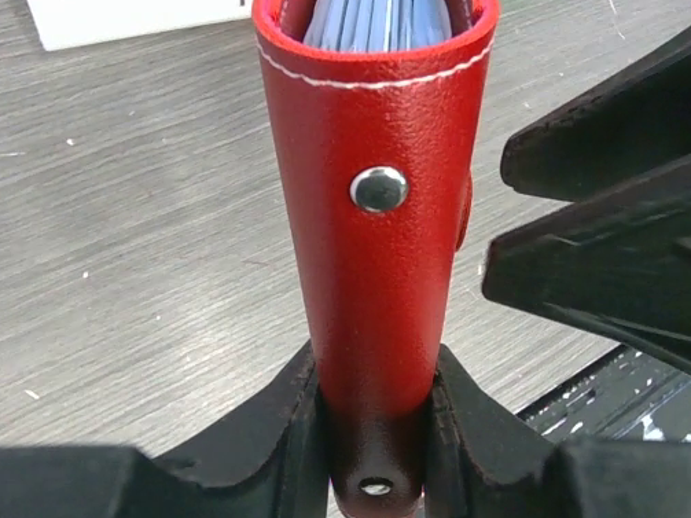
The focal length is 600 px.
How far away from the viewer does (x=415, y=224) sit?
73 mm

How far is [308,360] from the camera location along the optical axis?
0.410 ft

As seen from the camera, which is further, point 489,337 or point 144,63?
point 489,337

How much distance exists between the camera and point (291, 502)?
0.270 ft

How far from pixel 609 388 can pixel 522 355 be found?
0.097 metres

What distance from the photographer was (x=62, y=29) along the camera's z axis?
0.994 feet

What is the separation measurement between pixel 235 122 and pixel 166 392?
166mm

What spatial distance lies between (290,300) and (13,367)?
156 millimetres

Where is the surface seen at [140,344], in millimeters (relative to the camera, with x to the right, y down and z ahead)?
(-117, 49, 346)

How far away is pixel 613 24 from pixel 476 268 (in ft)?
0.808

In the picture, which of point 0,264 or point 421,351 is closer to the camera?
point 421,351

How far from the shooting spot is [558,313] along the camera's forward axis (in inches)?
4.39

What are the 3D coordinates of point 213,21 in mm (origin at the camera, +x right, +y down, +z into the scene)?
(-72, -132, 338)

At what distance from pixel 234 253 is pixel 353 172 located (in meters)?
0.307

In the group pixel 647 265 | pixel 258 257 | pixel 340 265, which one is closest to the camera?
pixel 340 265

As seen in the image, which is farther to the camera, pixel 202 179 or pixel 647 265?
pixel 202 179

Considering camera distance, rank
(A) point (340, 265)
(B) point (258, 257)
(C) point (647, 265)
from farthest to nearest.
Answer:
(B) point (258, 257) > (C) point (647, 265) > (A) point (340, 265)

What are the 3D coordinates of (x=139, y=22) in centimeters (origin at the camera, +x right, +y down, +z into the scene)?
(-10.7, -12.3, 31.9)

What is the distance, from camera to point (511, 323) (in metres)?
0.443

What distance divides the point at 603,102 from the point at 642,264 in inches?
1.81

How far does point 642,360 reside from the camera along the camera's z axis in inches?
19.40

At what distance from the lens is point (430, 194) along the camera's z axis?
72 millimetres

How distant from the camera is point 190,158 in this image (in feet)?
1.176
